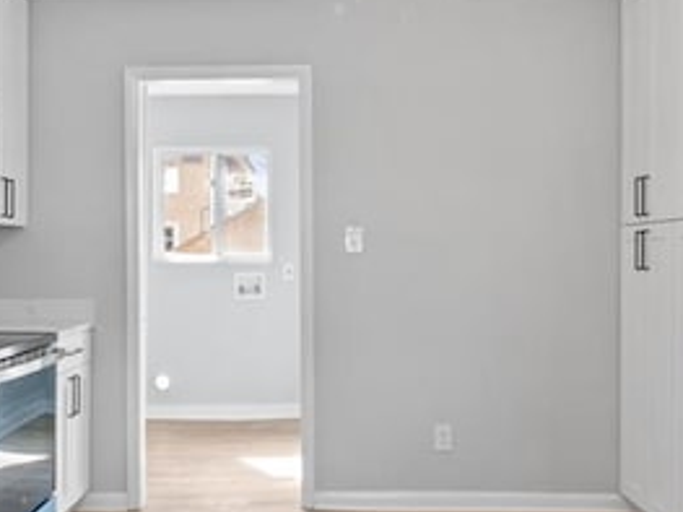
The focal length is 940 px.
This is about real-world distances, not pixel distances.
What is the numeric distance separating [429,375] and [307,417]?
61 cm

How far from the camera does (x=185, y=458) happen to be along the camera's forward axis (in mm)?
5601

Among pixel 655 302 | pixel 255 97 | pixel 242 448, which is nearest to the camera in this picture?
pixel 655 302

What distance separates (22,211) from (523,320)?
238 cm

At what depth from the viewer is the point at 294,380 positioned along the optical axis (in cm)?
698

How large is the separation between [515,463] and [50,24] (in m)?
3.01

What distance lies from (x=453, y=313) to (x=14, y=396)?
201 centimetres

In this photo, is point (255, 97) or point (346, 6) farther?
point (255, 97)

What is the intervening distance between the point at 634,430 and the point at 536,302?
0.73 m

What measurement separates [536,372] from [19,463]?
7.52 feet

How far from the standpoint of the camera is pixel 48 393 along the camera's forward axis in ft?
12.1

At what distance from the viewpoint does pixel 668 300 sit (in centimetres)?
373

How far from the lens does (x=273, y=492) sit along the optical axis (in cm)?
476

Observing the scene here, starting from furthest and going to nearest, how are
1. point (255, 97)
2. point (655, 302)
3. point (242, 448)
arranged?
point (255, 97) → point (242, 448) → point (655, 302)

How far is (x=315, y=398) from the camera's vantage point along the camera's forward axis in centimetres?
443

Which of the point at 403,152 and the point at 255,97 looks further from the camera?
the point at 255,97

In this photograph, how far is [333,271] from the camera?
4459 millimetres

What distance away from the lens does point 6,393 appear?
3.23 metres

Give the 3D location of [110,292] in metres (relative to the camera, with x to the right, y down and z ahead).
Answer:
(-1.08, 0.17, 4.49)

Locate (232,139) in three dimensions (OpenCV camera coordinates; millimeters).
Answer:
(-794, -861, 7015)

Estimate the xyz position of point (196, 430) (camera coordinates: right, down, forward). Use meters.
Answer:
(-0.99, 1.20, 6.53)

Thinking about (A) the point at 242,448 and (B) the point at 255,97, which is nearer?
(A) the point at 242,448

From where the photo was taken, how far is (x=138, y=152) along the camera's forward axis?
4477 millimetres
